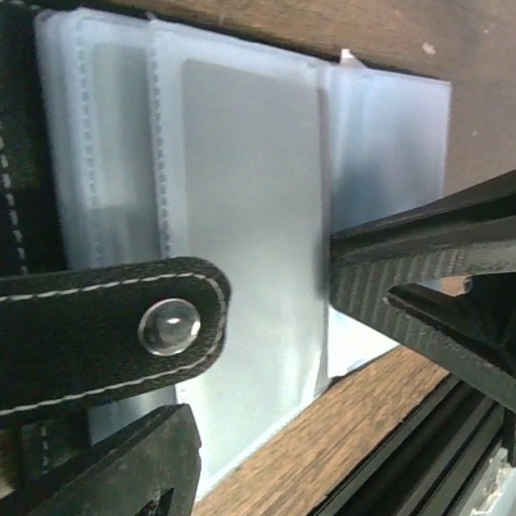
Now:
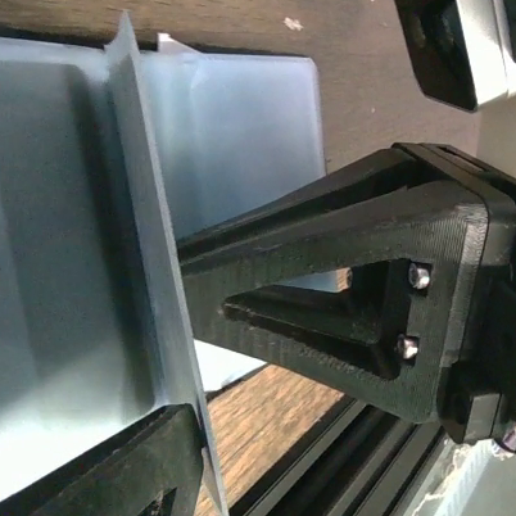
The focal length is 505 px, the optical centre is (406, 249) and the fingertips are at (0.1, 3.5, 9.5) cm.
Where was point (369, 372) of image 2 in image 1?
[503, 371]
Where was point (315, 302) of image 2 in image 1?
[443, 302]
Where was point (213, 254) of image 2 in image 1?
[385, 246]
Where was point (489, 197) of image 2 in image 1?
out of view
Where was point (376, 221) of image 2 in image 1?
out of view
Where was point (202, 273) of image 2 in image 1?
[379, 262]
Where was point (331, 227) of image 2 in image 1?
[497, 234]
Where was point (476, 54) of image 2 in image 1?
out of view
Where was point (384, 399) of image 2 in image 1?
[512, 399]
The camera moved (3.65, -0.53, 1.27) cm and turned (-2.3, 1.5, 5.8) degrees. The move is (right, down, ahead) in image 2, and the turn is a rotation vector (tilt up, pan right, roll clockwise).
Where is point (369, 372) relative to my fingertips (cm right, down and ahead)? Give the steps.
Same point in image 1: (503, 371)
Lens distortion: small
Without the rotation = (503, 371) rotated by (2.3, -1.5, -5.8) degrees = (499, 340)
Shift in x = 499 − 369 = 130 px
Pixels from centre = 499 − 406 = 93 px
Depth = (focal length × move right − pixels from centre × move ahead) ÷ shift = (505 × 3.65 − 93 × 1.27) ÷ 130 = (1843.25 − 118.11) ÷ 130 = 1725.14 ÷ 130 = 13.3 cm
Right of the camera = (x − centre x) × depth ÷ focal length = (369 − 406) × 13.3 ÷ 505 = -1.0 cm
Down from the camera = (y − centre y) × depth ÷ focal length = (372 − 249) × 13.3 ÷ 505 = 3.2 cm
From the fingertips = (right, down, depth) − fingertips = (-1.0, 3.2, 13.3) − (0.1, 3.5, 9.5) = (-1.1, -0.3, 3.8) cm
Would the fingertips close on that exact spot? no
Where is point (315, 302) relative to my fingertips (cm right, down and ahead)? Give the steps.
Same point in image 1: (443, 302)
Lens distortion: small
Without the rotation = (443, 302) rotated by (2.3, -1.5, -5.8) degrees = (434, 278)
Shift in x = 434 − 315 = 119 px
Pixels from centre = 434 − 406 = 28 px
Depth = (focal length × move right − pixels from centre × move ahead) ÷ shift = (505 × 3.65 − 28 × 1.27) ÷ 119 = (1843.25 − 35.56) ÷ 119 = 1807.69 ÷ 119 = 15.2 cm
Right of the camera = (x − centre x) × depth ÷ focal length = (315 − 406) × 15.2 ÷ 505 = -2.7 cm
Down from the camera = (y − centre y) × depth ÷ focal length = (302 − 249) × 15.2 ÷ 505 = 1.6 cm
From the fingertips = (right, down, depth) − fingertips = (-2.7, 1.6, 15.2) − (0.1, 3.5, 9.5) = (-2.8, -1.9, 5.7) cm
Would the fingertips close on that exact spot? no
